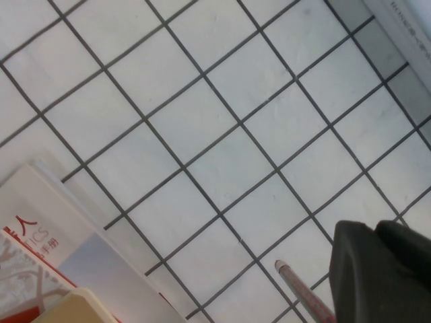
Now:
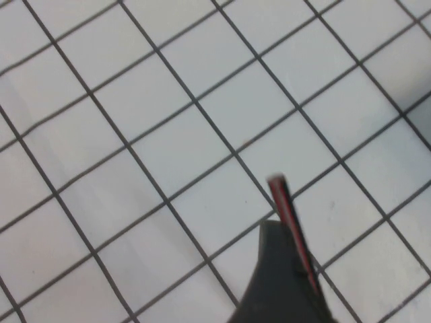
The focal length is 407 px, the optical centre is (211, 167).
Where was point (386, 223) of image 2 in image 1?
[259, 36]
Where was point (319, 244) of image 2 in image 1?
[202, 55]
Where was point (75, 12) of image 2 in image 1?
out of view
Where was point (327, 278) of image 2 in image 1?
[208, 83]
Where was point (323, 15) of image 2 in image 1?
out of view
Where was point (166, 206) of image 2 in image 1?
[63, 22]
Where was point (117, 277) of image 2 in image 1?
[24, 85]
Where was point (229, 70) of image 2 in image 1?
out of view
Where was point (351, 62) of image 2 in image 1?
out of view
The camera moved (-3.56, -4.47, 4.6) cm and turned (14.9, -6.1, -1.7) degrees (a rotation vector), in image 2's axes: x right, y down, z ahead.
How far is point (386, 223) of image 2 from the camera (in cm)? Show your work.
Match in image 1: (259, 36)
Lens distortion: small
Corrected for the turn = (259, 36) rotated by (-14.9, 6.1, 1.7) degrees = (303, 147)
Disparity in x = 303 - 386 = -83 px
Pixels from centre = 303 - 211 = 92 px
Depth = (focal length · move right - pixels from centre · move ahead) / disparity = (407 · (-3.56) - 92 · 4.6) / (-83) = (-1448.92 - 423.2) / (-83) = -1872.12 / (-83) = 22.6 cm
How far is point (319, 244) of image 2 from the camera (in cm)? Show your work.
Match in image 1: (202, 55)
Lens distortion: small
Corrected for the turn = (202, 55) rotated by (-14.9, 6.1, 1.7) degrees = (247, 164)
Disparity in y = 164 - 244 = -80 px
Pixels from centre = 164 - 167 = -3 px
Depth = (focal length · move down - pixels from centre · move ahead) / disparity = (407 · (-4.47) - (-3) · 4.6) / (-80) = (-1819.29 - (-13.8)) / (-80) = -1805.49 / (-80) = 22.6 cm
